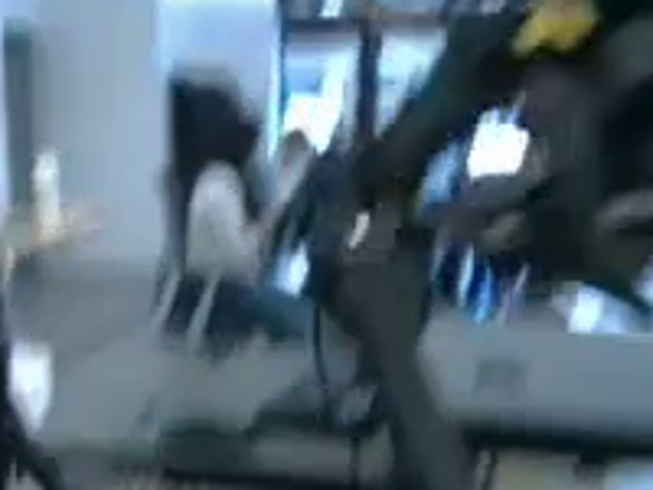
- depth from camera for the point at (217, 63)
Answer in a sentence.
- The distance between the lens and the point at (217, 63) is 5.015m.
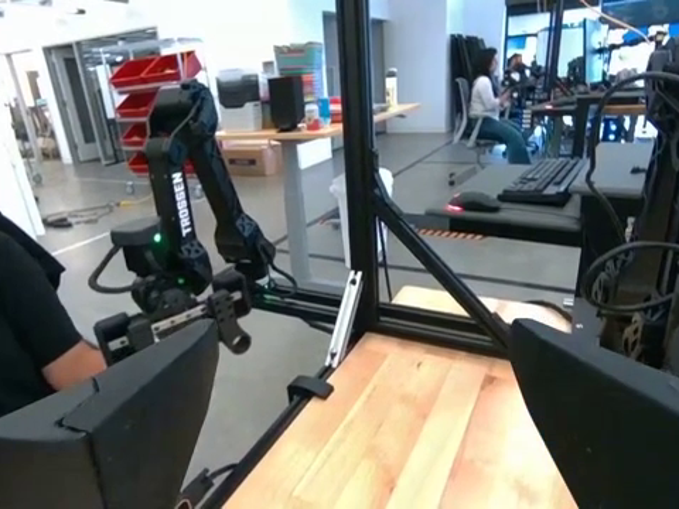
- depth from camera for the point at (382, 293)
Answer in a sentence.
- The distance between the lens and the point at (382, 293) is 0.856m.
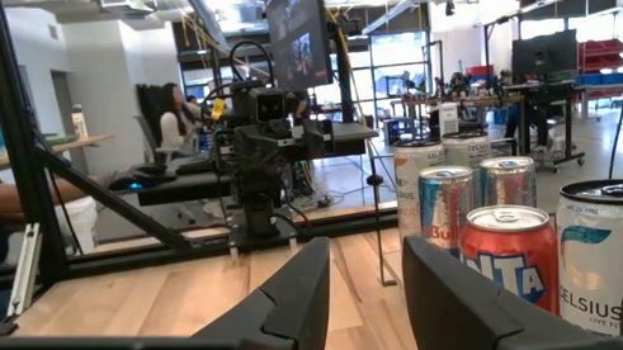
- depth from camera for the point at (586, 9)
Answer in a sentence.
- The distance between the lens and the point at (586, 9) is 5.025m.
